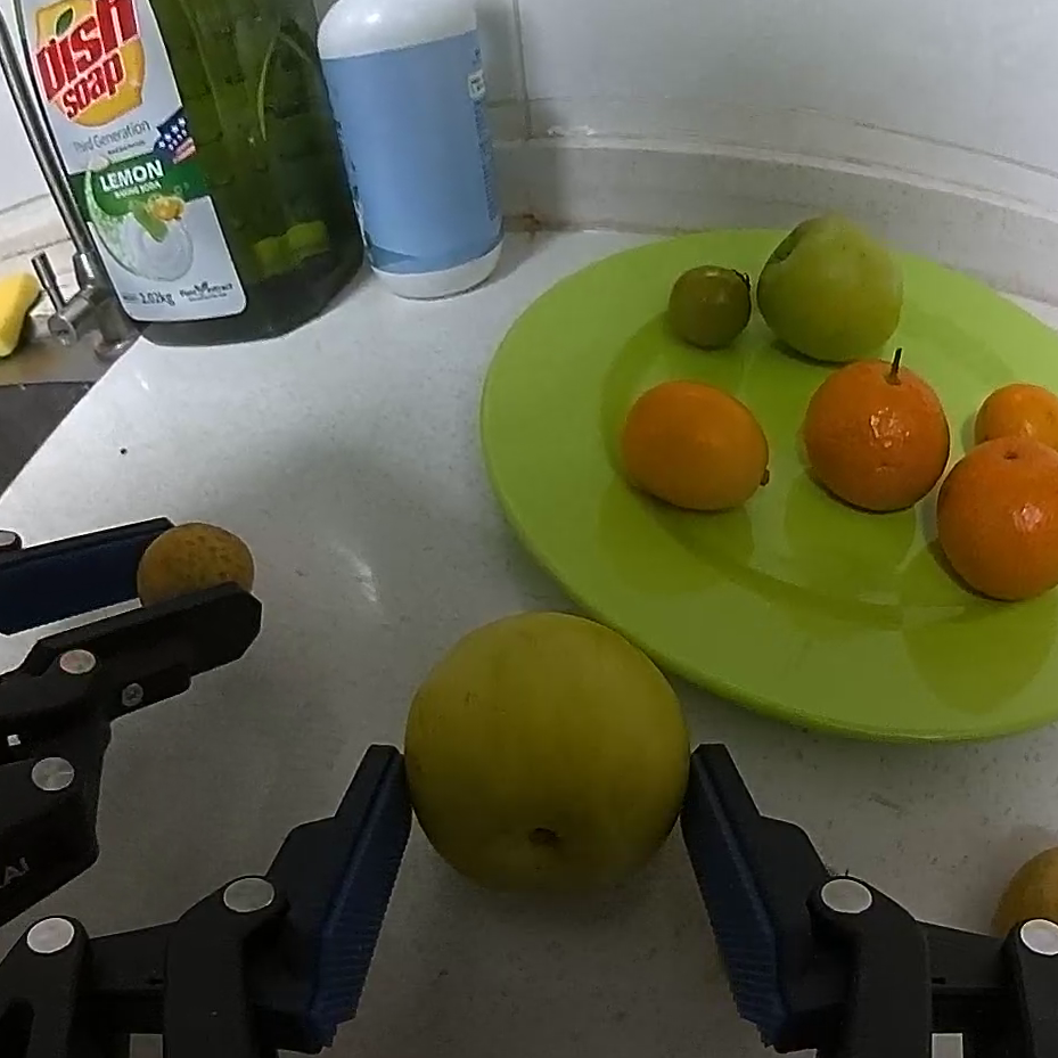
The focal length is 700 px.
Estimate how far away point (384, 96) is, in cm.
20.2
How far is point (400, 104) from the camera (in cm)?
20.6
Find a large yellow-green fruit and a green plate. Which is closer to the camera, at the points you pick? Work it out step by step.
Large yellow-green fruit: at (544, 746), depth ≈ 10.2 cm
Green plate: at (822, 613), depth ≈ 15.7 cm
Comparison: 10.2 < 15.7
Closer: large yellow-green fruit
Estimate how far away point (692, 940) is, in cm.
12.3
